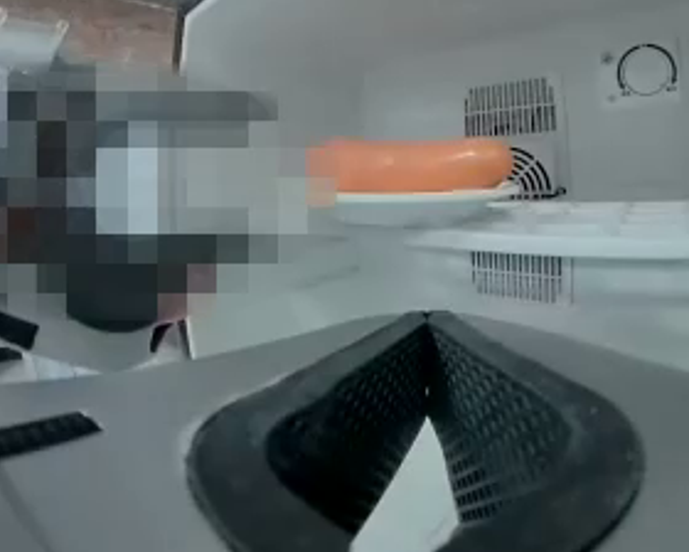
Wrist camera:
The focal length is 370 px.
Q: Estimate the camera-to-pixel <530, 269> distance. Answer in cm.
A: 30.2 cm
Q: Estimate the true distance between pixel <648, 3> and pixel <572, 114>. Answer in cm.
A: 10.4 cm
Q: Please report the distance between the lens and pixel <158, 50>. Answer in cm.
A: 235.6 cm
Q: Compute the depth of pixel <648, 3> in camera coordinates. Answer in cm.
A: 14.8 cm
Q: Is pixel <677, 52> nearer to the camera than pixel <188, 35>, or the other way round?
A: Pixel <677, 52>
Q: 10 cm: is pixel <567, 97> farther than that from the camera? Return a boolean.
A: True
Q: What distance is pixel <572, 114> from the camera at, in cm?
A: 23.5 cm
